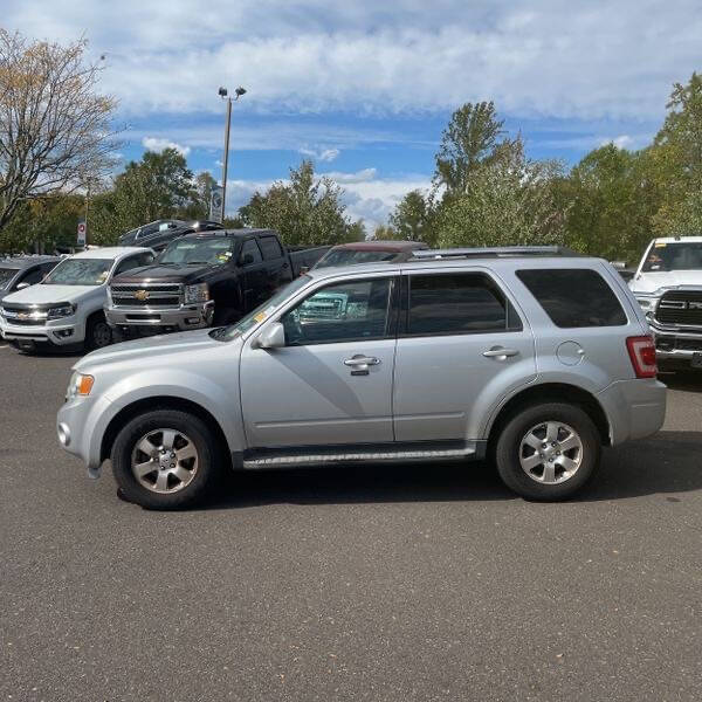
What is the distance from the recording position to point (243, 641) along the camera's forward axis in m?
3.51

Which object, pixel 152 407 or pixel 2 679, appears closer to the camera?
pixel 2 679

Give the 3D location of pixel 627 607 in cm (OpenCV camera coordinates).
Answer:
(138, 128, 383)

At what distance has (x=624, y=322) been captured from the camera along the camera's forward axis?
5.47 m

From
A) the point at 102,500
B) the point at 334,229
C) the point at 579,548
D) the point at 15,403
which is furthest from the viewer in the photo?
the point at 334,229

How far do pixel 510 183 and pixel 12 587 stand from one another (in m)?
19.1

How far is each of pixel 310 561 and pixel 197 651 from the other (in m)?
1.09

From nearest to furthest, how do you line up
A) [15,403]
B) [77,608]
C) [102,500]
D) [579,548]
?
[77,608], [579,548], [102,500], [15,403]

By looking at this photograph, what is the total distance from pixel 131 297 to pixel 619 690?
10.8 metres

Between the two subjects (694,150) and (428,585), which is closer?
(428,585)

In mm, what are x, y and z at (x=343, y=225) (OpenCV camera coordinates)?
(-280, -4637, 28406)

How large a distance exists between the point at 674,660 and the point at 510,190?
738 inches

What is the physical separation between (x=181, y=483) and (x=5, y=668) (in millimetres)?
2049

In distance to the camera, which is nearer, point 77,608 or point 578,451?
point 77,608

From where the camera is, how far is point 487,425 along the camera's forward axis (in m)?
5.33

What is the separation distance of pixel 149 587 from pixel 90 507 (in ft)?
4.94

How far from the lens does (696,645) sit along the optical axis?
3.46 m

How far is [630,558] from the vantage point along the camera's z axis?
4441 mm

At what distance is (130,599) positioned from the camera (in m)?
3.94

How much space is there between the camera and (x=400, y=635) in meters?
3.54

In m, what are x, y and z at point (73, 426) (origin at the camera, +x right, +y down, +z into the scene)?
(-1.91, 0.52, 5.29)

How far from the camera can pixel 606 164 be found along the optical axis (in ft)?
197

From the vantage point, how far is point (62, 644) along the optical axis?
348 centimetres
